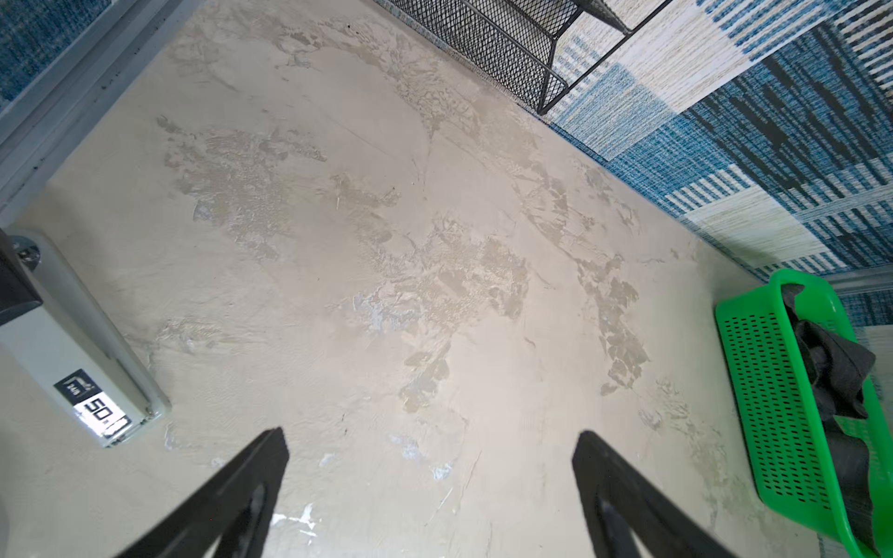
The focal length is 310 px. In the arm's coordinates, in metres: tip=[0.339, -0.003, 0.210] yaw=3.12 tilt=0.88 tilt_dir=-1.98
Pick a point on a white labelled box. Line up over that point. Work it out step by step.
White labelled box: pixel (83, 358)
Spot straight below the gripper: (327, 408)
Offset right in the image ≈ -0.144 m
Offset up in the image ≈ 0.031 m
Image right, in the arm's axes = (cos(yaw), sin(yaw)) = (cos(3.12), sin(3.12)) = (-1.000, 0.022)
Image up, in the arm's axes = (-sin(yaw), cos(yaw)) = (-0.022, -1.000)
Move = offset right × image right + offset up × image up = -0.144 × (-1.000, 0.022) + 0.031 × (-0.022, -1.000) = (0.143, -0.034) m
Goal = tip + move = (0.339, -0.003) + (0.143, -0.034) = (0.482, -0.037) m
Distance to move = √(0.143² + (-0.034)²) = 0.147 m
Lined up before the move (within 0.02 m)? 0.147 ≥ 0.02, so no
